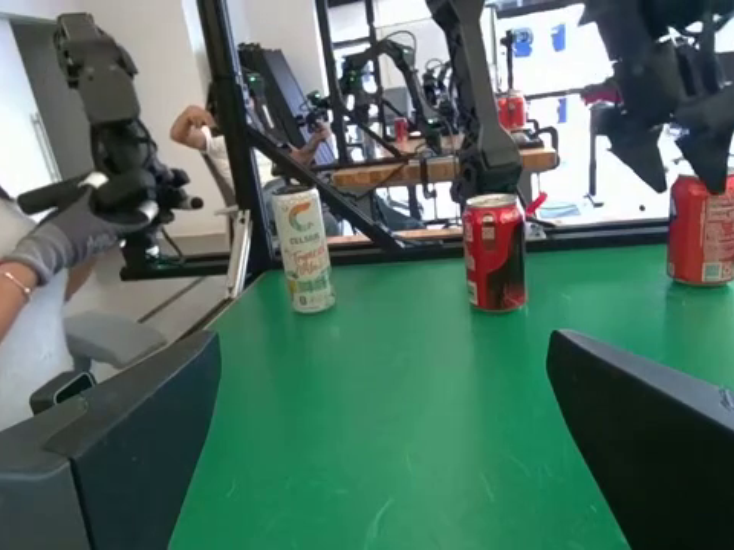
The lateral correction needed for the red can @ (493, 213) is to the right.
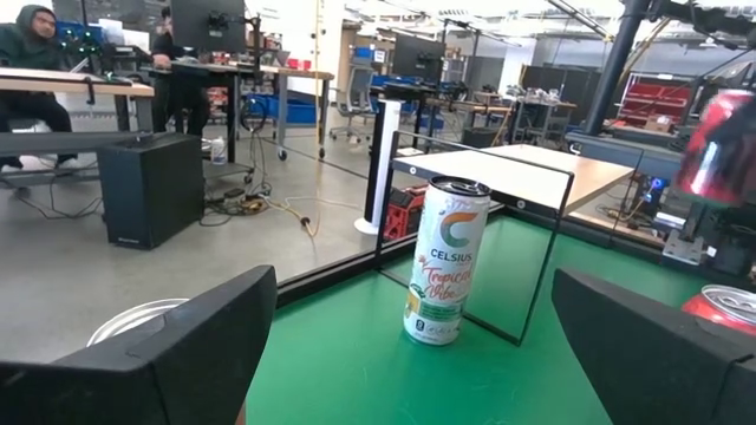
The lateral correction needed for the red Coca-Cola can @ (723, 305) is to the right.
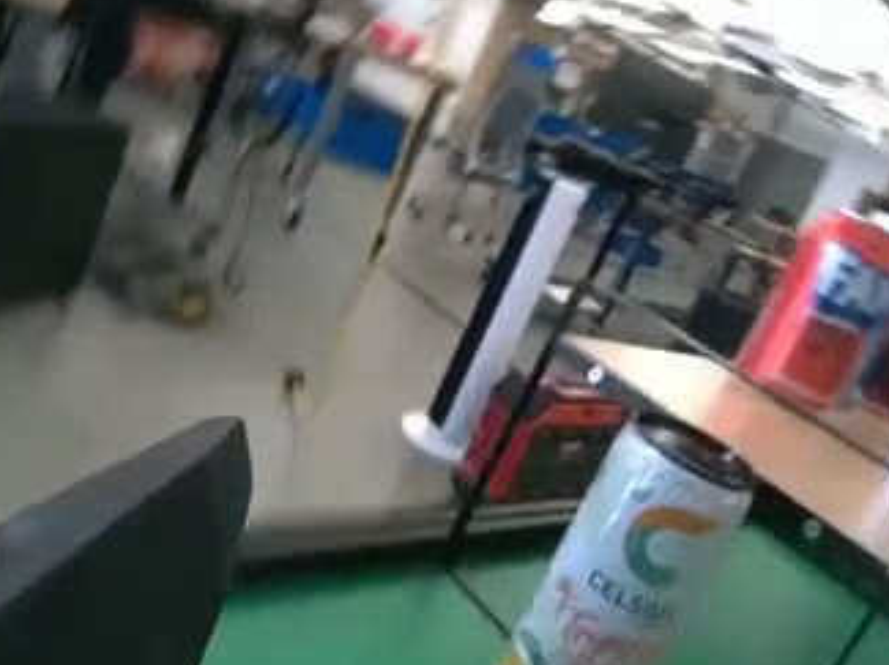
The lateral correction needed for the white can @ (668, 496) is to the right.
